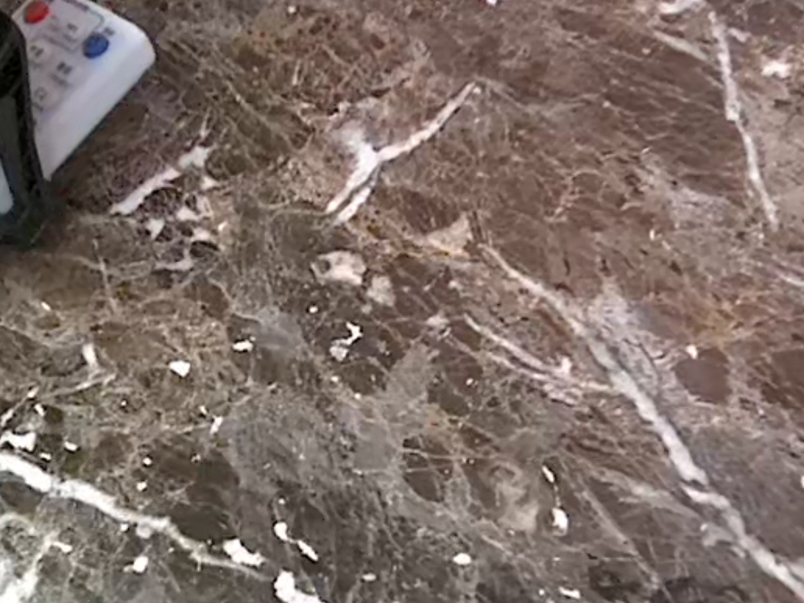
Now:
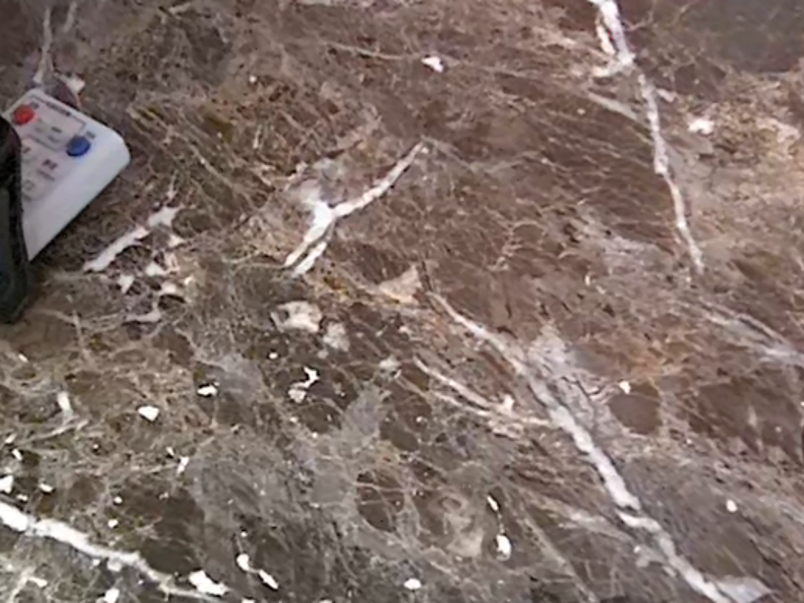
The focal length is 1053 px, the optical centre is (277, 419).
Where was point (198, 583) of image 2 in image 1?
[233, 553]
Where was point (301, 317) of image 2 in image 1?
[343, 268]
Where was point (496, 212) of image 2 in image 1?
[554, 159]
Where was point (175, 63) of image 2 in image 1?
out of view
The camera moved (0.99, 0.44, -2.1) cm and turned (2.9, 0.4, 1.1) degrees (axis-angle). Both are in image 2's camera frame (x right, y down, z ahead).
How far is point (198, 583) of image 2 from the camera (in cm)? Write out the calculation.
In image 1: (233, 553)
Lens distortion: small, but non-square pixels can throw off triangulation
Depth: about 31.1 cm
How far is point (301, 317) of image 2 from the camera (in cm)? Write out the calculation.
In image 1: (343, 268)
Lens distortion: small, but non-square pixels can throw off triangulation
Depth: about 35.5 cm
